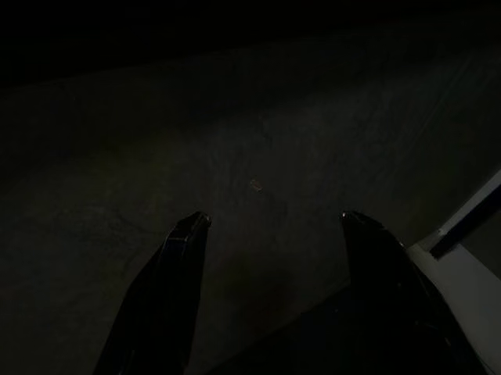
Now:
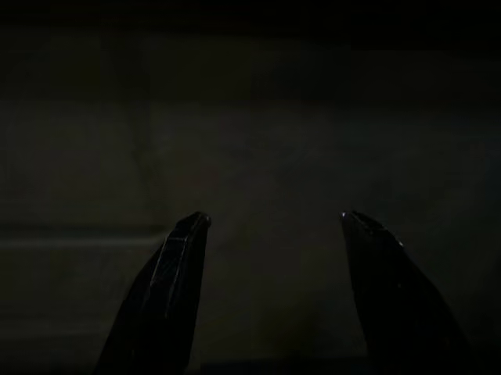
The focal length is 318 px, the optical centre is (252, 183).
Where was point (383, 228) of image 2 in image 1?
on the gripper
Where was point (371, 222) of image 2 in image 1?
on the gripper
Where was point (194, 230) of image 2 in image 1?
on the gripper
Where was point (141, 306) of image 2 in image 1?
on the gripper
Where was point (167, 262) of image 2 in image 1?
on the gripper
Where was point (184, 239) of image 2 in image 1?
on the gripper
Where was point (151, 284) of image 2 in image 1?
on the gripper
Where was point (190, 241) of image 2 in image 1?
on the gripper
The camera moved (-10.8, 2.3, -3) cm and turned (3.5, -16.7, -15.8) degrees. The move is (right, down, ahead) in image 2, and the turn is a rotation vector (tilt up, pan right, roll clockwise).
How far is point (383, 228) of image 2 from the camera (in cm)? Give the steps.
In image 1: it moves with the camera, so can't triangulate
Estimated depth ≈ 9.0 cm
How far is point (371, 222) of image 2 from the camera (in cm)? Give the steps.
In image 1: it moves with the camera, so can't triangulate
Estimated depth ≈ 9.4 cm
